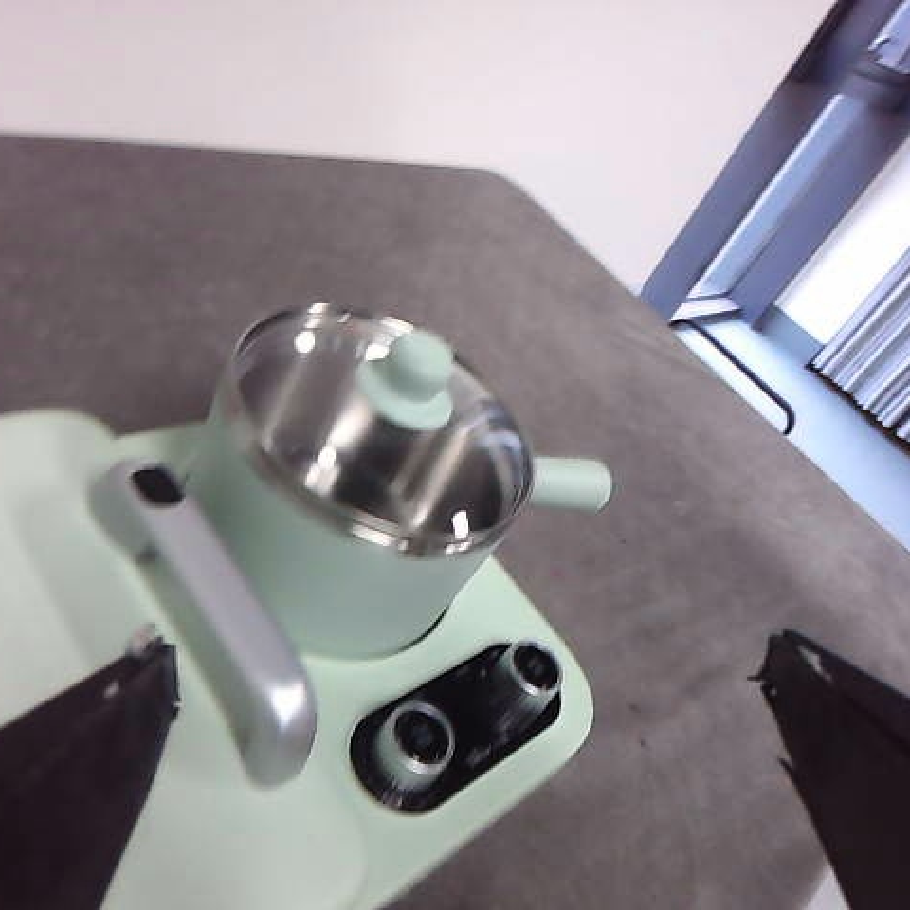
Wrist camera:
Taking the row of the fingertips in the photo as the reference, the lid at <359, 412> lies above it.
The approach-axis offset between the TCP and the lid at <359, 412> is 27.0 cm.
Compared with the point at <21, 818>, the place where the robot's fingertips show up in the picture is higher.
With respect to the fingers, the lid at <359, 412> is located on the left.
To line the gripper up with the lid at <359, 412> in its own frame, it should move 5.3 cm to the left and 4.8 cm down.
